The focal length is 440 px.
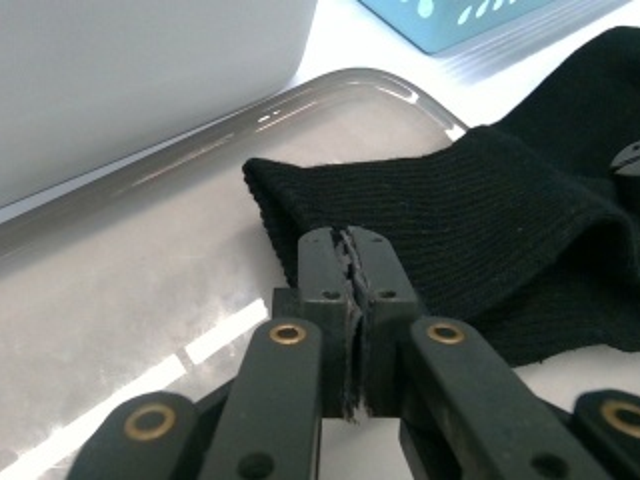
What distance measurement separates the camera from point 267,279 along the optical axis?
5.73 inches

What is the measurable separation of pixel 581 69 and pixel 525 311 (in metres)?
0.151

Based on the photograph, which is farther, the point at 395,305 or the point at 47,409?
the point at 47,409

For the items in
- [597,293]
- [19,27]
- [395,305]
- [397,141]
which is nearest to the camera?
[395,305]

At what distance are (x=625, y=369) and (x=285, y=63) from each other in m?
0.168

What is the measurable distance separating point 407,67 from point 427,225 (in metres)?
0.114

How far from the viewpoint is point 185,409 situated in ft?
0.186

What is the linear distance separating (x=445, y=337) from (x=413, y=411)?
1.5 centimetres

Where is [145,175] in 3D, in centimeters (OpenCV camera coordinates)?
(-6.5, -2.4, 15.7)

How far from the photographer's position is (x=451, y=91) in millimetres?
222

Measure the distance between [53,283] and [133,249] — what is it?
1.02 inches

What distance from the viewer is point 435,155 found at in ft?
0.573

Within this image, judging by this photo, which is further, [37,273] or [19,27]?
[37,273]

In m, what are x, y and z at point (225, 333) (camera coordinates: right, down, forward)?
(-0.030, 0.029, 0.134)

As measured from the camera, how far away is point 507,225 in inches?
5.86

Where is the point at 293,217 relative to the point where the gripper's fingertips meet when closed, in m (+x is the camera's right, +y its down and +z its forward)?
(-0.011, -0.015, 0.020)

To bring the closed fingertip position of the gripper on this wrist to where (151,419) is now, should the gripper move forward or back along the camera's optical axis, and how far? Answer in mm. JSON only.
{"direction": "back", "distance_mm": 59}

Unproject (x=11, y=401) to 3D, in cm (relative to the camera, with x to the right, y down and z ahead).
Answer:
(-8.4, 4.4, 11.2)

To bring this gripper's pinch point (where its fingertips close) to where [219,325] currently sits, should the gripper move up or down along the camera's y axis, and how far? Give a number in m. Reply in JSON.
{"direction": "down", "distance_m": 0.019}

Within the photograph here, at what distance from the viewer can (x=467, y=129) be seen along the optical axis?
0.662 ft

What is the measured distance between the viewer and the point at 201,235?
15.0cm

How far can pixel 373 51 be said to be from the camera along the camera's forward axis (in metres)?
0.227

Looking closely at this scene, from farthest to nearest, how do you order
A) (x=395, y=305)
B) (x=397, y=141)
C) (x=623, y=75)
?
(x=623, y=75) > (x=397, y=141) > (x=395, y=305)

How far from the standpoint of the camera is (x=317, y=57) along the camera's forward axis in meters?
0.216

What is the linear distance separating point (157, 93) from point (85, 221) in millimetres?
50

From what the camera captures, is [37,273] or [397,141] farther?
[397,141]

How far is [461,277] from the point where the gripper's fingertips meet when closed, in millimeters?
44
